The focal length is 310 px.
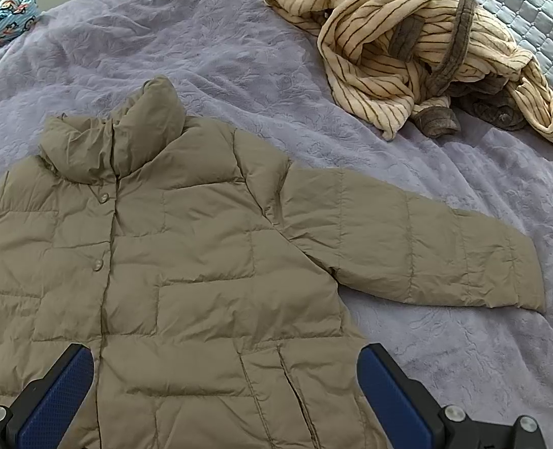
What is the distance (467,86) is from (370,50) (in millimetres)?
248

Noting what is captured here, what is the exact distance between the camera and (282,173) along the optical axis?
490 millimetres

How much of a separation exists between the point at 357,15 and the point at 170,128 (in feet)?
1.496

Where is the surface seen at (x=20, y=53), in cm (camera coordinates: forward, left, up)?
(64.0, 76.4, 59.5)

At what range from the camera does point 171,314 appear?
0.358 meters

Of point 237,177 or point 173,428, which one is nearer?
point 173,428

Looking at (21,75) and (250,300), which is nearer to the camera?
(250,300)

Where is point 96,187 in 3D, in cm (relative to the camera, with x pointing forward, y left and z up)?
(46.7, 29.8, 7.1)

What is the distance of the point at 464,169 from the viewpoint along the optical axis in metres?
0.557

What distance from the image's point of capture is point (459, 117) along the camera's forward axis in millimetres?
641

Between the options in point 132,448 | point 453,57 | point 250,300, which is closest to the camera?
point 132,448

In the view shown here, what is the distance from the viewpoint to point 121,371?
0.989 feet

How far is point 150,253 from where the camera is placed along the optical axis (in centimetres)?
40.8

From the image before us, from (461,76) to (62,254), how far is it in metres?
0.856

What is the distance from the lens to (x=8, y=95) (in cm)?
63.1

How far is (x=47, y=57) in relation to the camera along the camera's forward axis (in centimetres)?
67.1

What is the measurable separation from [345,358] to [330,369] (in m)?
0.025

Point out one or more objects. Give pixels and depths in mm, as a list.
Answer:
- crumpled striped beige robe [410,39]: 557 mm
